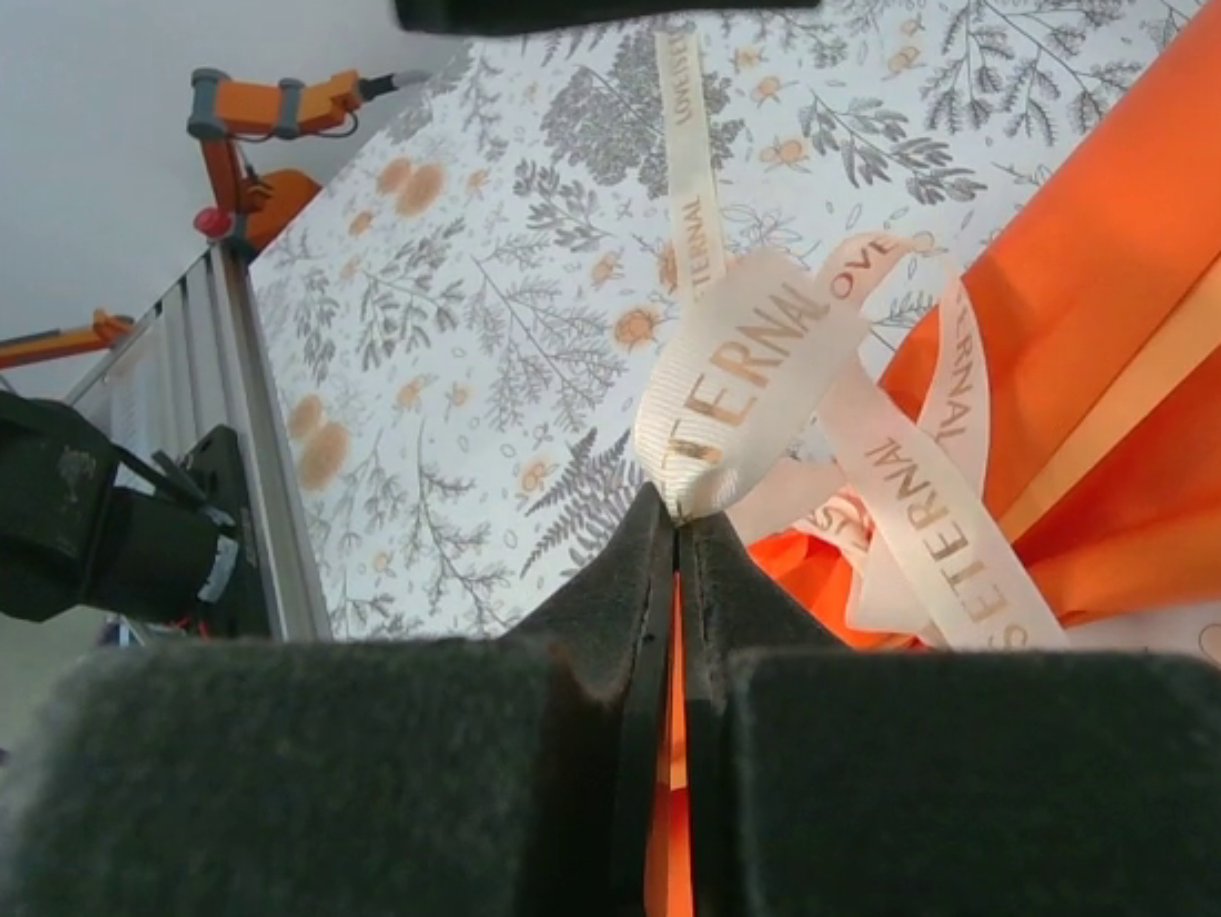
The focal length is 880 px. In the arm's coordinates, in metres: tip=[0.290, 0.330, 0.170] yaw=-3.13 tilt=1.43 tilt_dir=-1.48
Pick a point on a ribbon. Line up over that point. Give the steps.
Ribbon: pixel (740, 389)
Going straight down, the gripper lands at: (946, 687)
Gap right in the picture ≈ 0.019 m (measured parallel to the ground, though from here the point appears left of the landing spot)
Gap up in the picture ≈ 0.010 m
Picture right, in the arm's axes = (cos(yaw), sin(yaw)) = (cos(-3.13), sin(-3.13)) = (-1.000, -0.012)
Picture up, in the arm's axes = (-sin(yaw), cos(yaw)) = (0.012, -1.000)
Move = gap right × picture right + gap up × picture up = 0.019 × (-1.000, -0.012) + 0.010 × (0.012, -1.000) = (-0.019, -0.010) m
New position = tip + move = (0.290, 0.330) + (-0.019, -0.010) = (0.271, 0.320) m
Length of the move = √((-0.019)² + (-0.010)²) = 0.021 m
Lined up already (within 0.02 m)? 0.021 ≥ 0.02, so no
